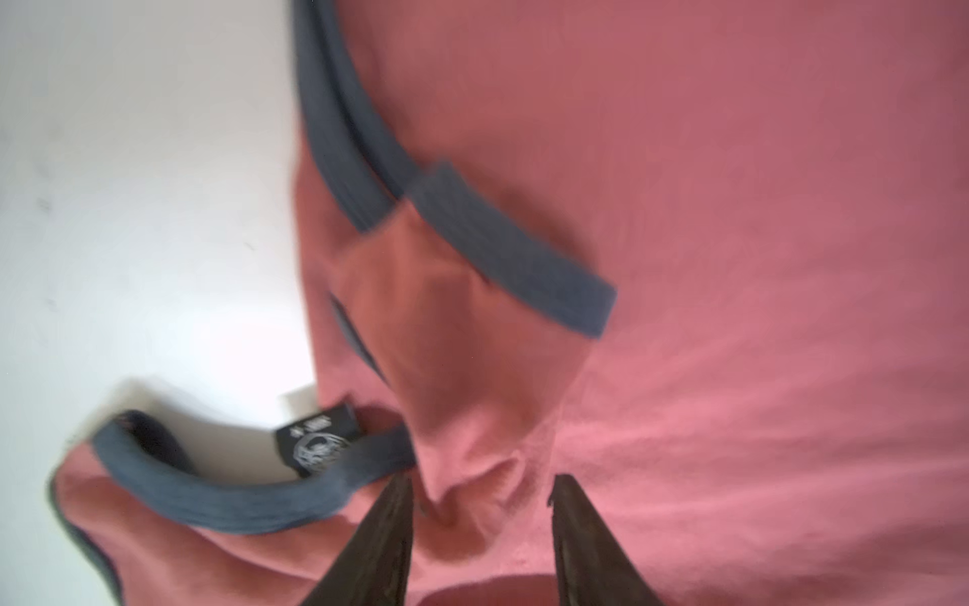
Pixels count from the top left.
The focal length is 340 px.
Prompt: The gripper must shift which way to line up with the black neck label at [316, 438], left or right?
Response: The black neck label at [316, 438] is positioned to the gripper's left.

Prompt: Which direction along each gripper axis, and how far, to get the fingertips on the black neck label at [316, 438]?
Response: The fingertips will meet the black neck label at [316, 438] after a gripper-frame move of 6.9cm to the left, 2.5cm down and 4.4cm forward.

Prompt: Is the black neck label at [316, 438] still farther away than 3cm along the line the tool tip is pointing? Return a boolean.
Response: true

